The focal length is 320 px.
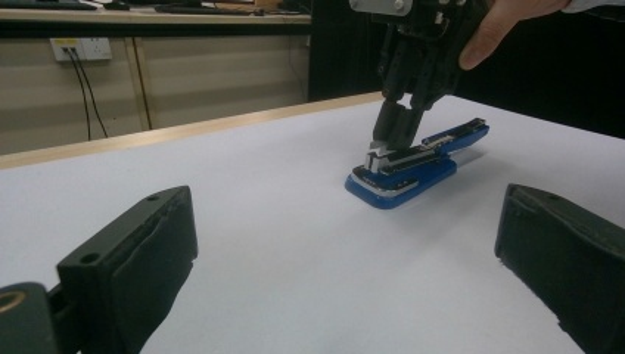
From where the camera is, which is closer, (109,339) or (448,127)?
(109,339)

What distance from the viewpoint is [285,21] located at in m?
1.263

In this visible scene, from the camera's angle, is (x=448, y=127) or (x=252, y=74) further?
(x=252, y=74)

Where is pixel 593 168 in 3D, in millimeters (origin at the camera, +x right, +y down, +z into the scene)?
(345, -10, 390)

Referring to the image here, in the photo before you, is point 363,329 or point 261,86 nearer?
point 363,329

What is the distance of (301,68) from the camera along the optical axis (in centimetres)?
168.1

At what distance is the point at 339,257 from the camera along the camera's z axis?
23.2cm

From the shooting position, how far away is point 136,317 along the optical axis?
0.065 meters

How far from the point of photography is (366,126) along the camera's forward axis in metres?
0.473

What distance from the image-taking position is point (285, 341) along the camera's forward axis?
0.572 ft

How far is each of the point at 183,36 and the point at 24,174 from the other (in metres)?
0.904

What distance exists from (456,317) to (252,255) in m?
0.138

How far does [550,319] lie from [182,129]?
0.468 metres

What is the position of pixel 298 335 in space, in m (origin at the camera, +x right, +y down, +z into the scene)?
(-0.008, 0.088, 0.178)

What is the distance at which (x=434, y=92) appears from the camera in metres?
0.256

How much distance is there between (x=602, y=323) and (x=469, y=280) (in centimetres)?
16.9

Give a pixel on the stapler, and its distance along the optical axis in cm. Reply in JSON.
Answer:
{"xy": [411, 167], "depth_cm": 32.0}

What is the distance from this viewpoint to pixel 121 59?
1178 mm
